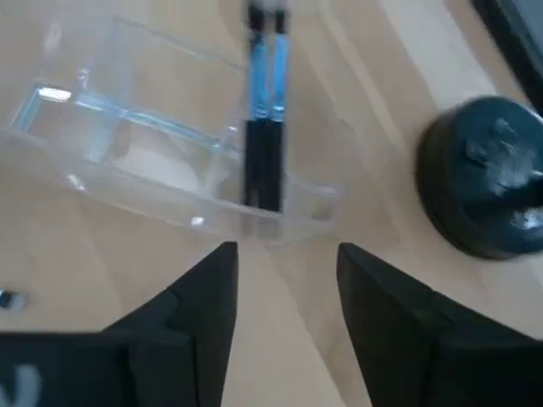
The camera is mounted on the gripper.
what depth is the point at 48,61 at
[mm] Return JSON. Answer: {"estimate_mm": 221}
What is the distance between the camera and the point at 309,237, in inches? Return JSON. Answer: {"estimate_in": 9.7}
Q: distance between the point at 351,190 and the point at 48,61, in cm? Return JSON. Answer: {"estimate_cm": 21.7}
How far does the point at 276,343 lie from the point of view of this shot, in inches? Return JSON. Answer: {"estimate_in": 8.9}
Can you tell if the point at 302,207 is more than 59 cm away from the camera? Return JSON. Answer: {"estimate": false}
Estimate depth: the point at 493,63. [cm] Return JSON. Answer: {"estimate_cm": 34.2}
